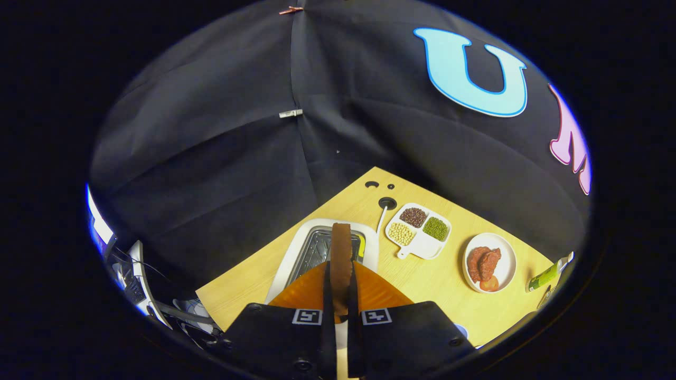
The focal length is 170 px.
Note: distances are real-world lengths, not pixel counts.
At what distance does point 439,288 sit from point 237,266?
0.50 meters

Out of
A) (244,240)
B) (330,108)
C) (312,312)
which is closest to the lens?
(312,312)

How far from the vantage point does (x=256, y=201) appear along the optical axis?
0.73m

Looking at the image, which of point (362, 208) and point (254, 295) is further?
point (362, 208)

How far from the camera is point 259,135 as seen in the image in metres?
0.61

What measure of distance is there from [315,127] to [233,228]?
0.66 m

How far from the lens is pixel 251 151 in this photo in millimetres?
618

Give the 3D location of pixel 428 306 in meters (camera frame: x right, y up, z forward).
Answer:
(0.044, -0.066, 0.065)

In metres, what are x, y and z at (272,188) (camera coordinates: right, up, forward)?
(-0.335, 0.045, 0.778)

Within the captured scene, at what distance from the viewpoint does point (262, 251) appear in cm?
40.4

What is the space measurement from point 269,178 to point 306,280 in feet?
2.38

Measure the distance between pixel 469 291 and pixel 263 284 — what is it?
0.49 metres

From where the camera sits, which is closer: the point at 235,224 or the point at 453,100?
the point at 453,100

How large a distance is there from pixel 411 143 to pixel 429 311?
0.58 m

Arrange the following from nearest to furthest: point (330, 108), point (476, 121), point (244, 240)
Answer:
point (476, 121) < point (330, 108) < point (244, 240)

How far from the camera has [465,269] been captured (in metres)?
0.30

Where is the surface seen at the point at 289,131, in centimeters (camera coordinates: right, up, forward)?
(-24.4, 34.2, 71.2)

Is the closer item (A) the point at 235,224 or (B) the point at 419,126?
(B) the point at 419,126

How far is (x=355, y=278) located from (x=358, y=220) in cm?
35.7

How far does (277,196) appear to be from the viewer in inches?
32.14

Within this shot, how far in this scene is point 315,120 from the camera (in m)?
0.72

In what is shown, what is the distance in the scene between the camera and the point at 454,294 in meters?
0.27

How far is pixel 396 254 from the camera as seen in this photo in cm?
37.8
